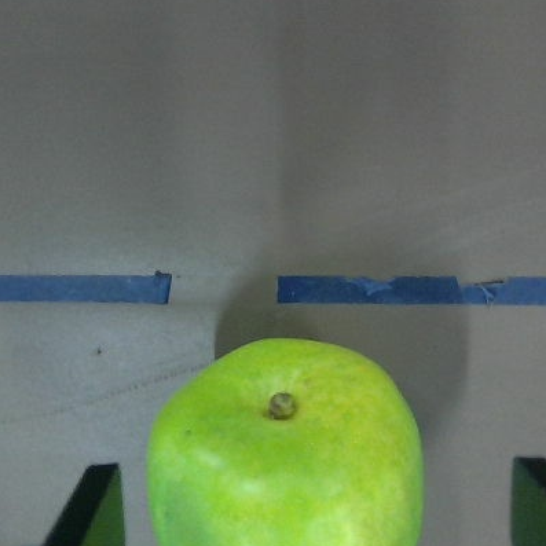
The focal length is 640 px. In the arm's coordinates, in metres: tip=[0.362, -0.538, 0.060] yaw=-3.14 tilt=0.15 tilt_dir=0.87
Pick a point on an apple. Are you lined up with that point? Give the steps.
Apple: at (285, 458)
Going straight down, the gripper lands at: (312, 475)
Error right in the image ≈ -0.007 m
Error up in the image ≈ 0.005 m
Image right, in the arm's axes = (cos(yaw), sin(yaw)) = (cos(-3.14), sin(-3.14)) = (-1.000, -0.002)
Image up, in the arm's axes = (-sin(yaw), cos(yaw)) = (0.002, -1.000)
Move = error right × image right + error up × image up = -0.007 × (-1.000, -0.002) + 0.005 × (0.002, -1.000) = (0.007, -0.005) m
Target = tip + move = (0.362, -0.538) + (0.007, -0.005) = (0.369, -0.543) m
Length of the move = √(0.007² + (-0.005)²) = 0.009 m
Lined up (within 0.02 m)? 0.009 < 0.02, so yes
